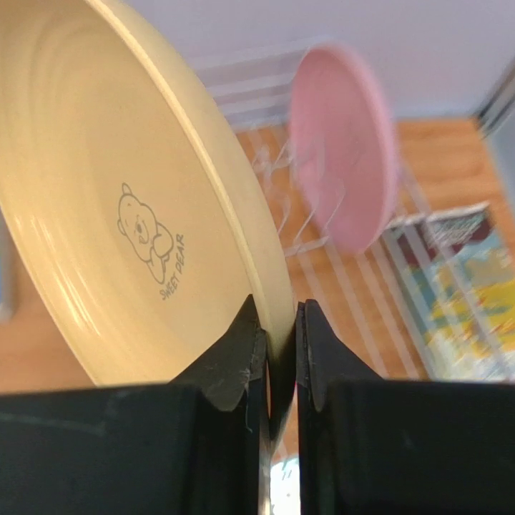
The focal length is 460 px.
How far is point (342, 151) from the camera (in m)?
0.457
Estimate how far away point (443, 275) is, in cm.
51.1
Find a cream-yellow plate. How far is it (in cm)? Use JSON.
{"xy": [134, 204], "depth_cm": 19.0}
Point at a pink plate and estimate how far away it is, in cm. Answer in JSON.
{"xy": [340, 122], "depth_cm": 44.4}
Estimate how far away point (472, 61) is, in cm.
57.6
